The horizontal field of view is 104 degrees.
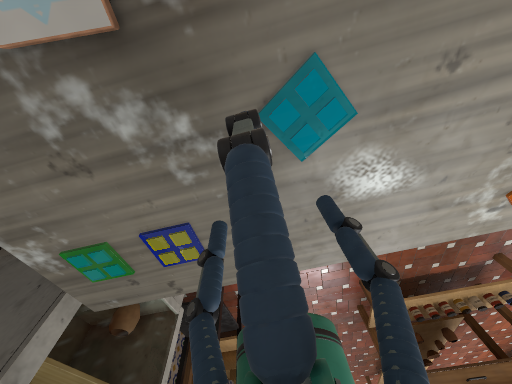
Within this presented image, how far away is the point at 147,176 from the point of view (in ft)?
0.73

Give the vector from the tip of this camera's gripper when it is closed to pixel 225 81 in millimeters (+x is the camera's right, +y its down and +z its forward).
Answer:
(-35, -98, 0)

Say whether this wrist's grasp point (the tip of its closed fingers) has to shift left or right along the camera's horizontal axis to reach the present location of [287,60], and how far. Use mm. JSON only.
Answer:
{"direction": "right", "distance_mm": 19}

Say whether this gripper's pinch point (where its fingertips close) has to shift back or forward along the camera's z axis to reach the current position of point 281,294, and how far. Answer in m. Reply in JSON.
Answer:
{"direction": "back", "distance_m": 0.134}

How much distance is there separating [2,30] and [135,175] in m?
0.13

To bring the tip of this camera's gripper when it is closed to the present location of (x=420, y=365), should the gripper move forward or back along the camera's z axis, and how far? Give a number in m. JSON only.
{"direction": "back", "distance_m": 0.096}

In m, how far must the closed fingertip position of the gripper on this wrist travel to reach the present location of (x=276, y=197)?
0.12

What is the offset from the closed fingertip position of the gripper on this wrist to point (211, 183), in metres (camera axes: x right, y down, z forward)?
(-0.059, -0.010, 0.056)

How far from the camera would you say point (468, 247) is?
1715 mm

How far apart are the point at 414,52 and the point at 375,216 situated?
188mm

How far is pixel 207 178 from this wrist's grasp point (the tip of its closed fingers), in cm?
8.3

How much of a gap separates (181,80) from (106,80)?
0.206 ft

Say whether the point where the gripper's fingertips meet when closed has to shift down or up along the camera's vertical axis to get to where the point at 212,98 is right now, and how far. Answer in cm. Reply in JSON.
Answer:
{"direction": "up", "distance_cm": 8.6}

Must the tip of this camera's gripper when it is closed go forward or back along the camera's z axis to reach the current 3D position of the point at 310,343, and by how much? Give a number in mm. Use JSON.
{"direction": "back", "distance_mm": 136}

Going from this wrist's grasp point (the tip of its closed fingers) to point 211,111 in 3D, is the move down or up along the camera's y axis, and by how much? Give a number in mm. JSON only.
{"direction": "up", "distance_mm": 76}

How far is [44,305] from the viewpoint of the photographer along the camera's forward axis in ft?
1.70

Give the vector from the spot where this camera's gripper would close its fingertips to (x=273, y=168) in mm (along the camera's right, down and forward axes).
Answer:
(12, -27, 50)

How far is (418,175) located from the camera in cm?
24.2

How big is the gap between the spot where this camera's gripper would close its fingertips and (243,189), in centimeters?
12.0

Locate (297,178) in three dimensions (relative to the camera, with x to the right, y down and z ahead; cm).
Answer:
(4.9, -1.6, 23.5)
